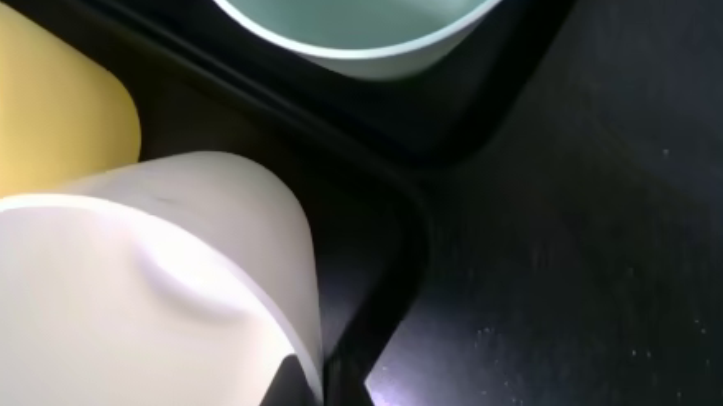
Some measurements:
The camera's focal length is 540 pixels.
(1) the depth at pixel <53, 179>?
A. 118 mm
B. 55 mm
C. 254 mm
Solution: A
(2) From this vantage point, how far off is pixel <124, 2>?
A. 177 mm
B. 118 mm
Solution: A
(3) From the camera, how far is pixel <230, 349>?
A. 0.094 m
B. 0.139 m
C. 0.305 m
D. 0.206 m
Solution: B
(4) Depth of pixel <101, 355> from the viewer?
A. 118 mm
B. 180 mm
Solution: A
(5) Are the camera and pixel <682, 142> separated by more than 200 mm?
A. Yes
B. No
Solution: B
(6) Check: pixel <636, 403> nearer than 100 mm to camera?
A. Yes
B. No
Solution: B
